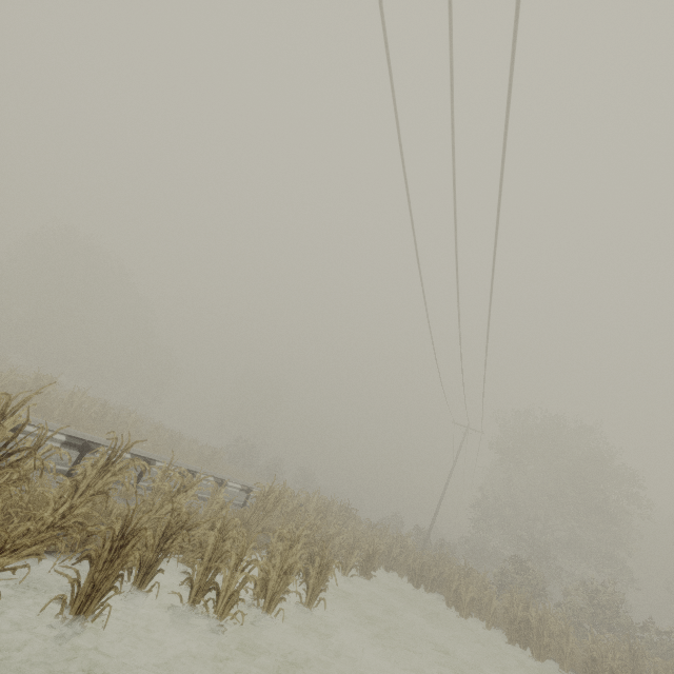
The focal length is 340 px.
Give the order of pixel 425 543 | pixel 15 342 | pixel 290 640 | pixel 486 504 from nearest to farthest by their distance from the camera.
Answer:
pixel 290 640 < pixel 425 543 < pixel 486 504 < pixel 15 342

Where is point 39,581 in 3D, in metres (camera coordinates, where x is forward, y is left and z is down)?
(4.87, 4.30, 3.54)

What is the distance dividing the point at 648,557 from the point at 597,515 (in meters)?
27.4

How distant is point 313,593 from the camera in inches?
308

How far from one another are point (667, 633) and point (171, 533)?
23.8 m

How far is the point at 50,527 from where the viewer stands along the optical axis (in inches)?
171

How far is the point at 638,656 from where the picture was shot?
476 inches

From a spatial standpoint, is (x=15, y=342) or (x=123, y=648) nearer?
(x=123, y=648)

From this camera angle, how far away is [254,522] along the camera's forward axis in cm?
1058

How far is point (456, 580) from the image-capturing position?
15070mm

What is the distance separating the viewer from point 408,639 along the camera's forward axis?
10367 millimetres

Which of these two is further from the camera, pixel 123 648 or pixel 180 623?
pixel 180 623

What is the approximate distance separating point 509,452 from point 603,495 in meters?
7.55

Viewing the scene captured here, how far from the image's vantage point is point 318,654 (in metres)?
7.07

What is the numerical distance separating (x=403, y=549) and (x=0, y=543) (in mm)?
18654

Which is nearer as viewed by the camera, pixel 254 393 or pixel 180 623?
pixel 180 623

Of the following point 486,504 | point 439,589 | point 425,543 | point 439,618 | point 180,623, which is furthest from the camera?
point 486,504

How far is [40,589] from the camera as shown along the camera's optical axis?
482 centimetres

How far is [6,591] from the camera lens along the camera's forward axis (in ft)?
14.7

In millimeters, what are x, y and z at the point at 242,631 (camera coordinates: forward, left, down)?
(6668, 1865, 5824)
